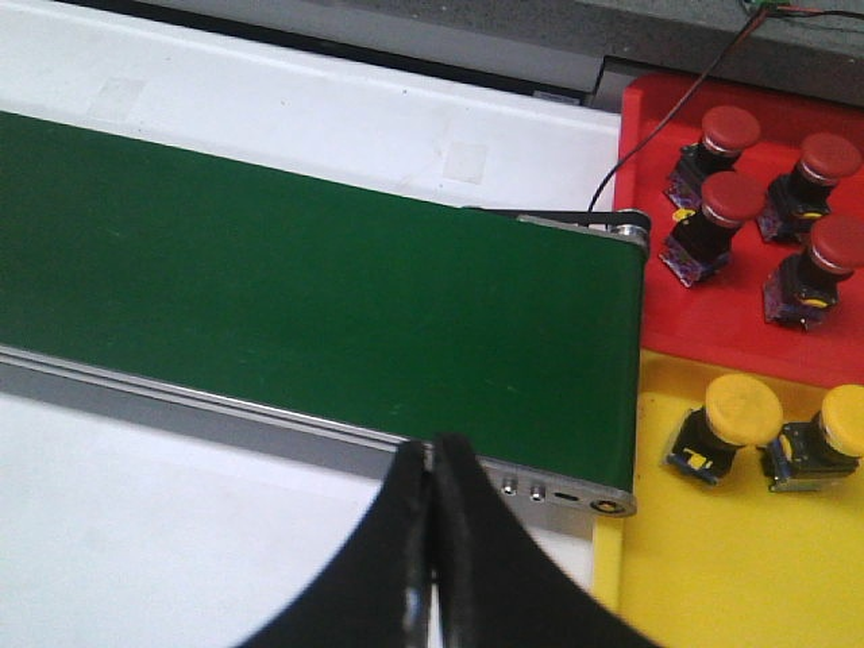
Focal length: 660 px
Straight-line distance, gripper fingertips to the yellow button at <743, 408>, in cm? 26.1
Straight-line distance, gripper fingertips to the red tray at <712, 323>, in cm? 37.7
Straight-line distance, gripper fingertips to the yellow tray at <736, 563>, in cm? 31.4
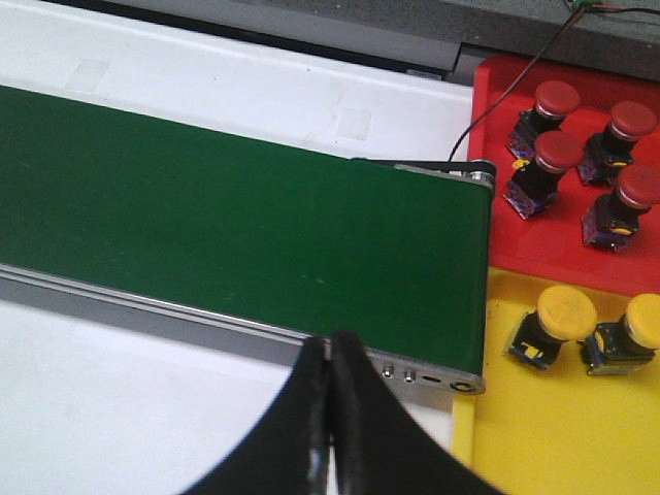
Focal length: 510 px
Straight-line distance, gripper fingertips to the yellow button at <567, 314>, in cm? 26.0
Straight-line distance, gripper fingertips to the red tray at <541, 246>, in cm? 37.6
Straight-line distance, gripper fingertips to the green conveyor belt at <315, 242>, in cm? 24.1
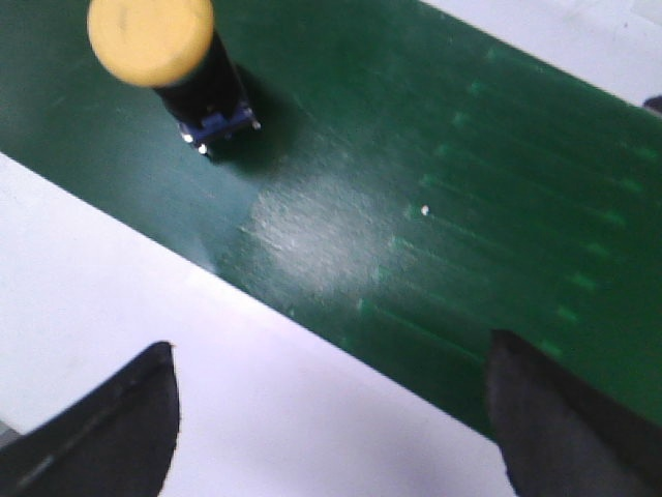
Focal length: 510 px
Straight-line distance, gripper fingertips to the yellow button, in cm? 10.9
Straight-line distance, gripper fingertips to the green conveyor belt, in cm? 12.1
